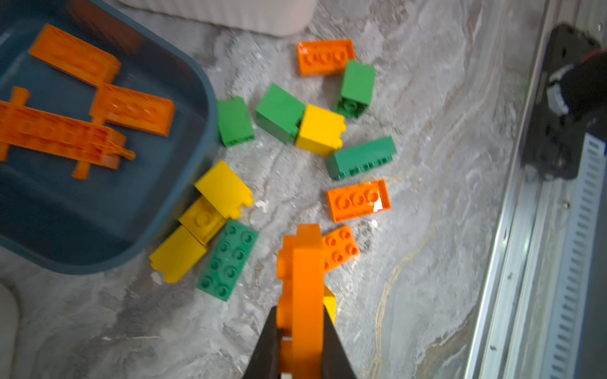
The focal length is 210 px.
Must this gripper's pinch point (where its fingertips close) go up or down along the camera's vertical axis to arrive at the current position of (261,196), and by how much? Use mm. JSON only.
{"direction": "up", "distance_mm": 50}

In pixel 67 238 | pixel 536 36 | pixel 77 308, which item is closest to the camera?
pixel 67 238

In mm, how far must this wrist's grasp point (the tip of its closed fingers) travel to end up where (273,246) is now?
128

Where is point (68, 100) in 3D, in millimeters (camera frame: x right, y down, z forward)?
(-218, -85, 203)

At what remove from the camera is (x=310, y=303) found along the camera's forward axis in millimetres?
65

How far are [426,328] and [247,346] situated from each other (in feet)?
0.627

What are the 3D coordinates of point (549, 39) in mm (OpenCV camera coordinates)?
(349, -202, 294)

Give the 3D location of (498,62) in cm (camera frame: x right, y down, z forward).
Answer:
(26.5, -16.5, 27.9)

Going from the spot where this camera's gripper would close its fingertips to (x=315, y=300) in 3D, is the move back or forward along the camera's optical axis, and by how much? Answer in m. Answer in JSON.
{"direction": "back", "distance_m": 0.029}

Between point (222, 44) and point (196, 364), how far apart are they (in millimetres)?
306

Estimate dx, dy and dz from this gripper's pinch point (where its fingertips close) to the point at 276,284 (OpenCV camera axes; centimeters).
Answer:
(-2.0, 3.3, 12.2)

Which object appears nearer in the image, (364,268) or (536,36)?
(364,268)

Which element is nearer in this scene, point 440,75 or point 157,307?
point 157,307

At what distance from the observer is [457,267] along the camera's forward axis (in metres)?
0.243

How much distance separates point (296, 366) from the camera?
0.065 m

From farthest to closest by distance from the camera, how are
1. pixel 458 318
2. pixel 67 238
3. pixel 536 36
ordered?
pixel 536 36 → pixel 458 318 → pixel 67 238

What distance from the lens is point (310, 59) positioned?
0.772ft

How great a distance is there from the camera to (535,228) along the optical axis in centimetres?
26.3

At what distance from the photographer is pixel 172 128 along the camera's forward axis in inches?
8.45

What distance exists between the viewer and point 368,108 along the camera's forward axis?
24.8cm

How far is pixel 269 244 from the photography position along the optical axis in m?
0.219

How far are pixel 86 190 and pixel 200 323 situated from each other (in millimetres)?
158

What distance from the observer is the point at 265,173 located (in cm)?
22.6

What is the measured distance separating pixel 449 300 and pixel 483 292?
46mm

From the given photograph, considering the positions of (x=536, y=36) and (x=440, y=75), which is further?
(x=536, y=36)

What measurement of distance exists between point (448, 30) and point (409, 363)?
376 mm

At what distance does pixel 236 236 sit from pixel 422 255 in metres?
0.204
